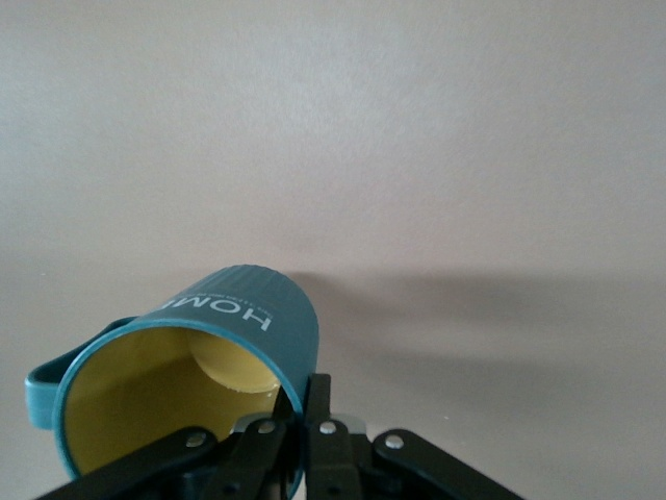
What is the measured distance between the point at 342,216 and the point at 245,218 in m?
0.068

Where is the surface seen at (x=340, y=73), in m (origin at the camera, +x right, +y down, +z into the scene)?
(0.003, -0.112, 0.252)

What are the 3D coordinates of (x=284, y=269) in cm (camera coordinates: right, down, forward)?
(-3.5, 1.2, 27.7)

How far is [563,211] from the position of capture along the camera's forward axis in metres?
0.243

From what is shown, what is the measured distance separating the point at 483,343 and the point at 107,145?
294mm

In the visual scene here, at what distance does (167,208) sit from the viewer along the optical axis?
0.934 ft

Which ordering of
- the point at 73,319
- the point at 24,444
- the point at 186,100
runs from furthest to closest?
the point at 24,444
the point at 73,319
the point at 186,100

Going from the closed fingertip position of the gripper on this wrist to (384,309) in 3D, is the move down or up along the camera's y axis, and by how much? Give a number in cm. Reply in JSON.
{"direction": "up", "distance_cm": 2.1}

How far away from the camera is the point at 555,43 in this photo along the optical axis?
0.229 metres

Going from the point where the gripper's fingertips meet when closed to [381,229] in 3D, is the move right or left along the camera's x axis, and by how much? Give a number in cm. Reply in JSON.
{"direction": "right", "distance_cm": 4.1}

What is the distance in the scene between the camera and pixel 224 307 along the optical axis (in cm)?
13.6

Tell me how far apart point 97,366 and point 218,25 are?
22.1cm

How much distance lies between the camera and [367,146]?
25.6cm

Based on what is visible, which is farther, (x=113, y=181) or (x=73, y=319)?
(x=73, y=319)

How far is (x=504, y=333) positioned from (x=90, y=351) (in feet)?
0.757

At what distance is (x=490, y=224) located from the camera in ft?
0.823

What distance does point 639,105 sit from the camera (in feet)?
0.746

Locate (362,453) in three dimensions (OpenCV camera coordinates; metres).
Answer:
(0.008, 0.057, 0.112)

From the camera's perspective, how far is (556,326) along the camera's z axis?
0.833 ft

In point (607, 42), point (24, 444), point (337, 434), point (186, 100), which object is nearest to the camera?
point (337, 434)

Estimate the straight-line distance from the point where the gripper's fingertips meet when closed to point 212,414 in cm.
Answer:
6.6

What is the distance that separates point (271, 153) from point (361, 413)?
19.0cm

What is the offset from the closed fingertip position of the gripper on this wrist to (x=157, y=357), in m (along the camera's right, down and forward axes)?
(-0.073, -0.010, 0.026)

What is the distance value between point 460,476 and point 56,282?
0.328 meters

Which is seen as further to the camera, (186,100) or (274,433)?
(186,100)

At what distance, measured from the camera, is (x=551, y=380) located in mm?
260

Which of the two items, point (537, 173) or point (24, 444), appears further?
point (24, 444)
